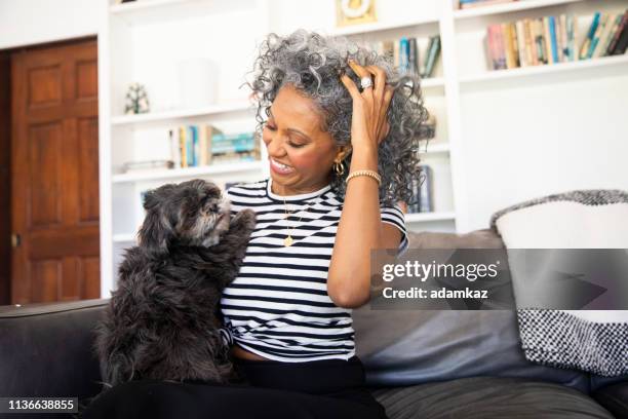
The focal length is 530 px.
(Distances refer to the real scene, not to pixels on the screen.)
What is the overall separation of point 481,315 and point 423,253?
0.43 metres

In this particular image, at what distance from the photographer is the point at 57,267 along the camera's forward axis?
3.88 metres

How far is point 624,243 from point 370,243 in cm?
110

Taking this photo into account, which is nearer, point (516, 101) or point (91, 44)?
point (516, 101)

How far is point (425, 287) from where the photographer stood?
1243mm

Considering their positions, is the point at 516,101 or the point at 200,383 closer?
the point at 200,383

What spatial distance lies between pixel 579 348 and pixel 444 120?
1.80 m

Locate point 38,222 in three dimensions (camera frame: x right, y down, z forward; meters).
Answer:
(-2.07, 0.10, 3.97)

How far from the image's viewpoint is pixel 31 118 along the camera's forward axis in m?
4.03

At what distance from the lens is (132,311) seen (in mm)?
1235

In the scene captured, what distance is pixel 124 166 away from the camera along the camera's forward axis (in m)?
3.36

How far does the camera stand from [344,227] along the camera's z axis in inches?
39.9

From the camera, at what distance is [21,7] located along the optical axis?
392cm

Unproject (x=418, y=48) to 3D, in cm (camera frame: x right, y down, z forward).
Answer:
(60, -93, 305)

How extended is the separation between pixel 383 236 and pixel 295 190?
0.92ft

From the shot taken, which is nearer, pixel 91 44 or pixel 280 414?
pixel 280 414

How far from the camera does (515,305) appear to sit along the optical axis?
67.6 inches

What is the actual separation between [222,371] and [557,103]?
2.61 meters

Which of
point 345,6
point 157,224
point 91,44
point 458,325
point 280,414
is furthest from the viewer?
point 91,44

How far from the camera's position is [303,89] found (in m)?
1.18

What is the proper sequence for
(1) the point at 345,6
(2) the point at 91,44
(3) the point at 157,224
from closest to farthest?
(3) the point at 157,224 → (1) the point at 345,6 → (2) the point at 91,44

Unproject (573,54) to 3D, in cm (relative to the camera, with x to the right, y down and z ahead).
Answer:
(136, -81, 277)

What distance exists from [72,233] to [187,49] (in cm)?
158
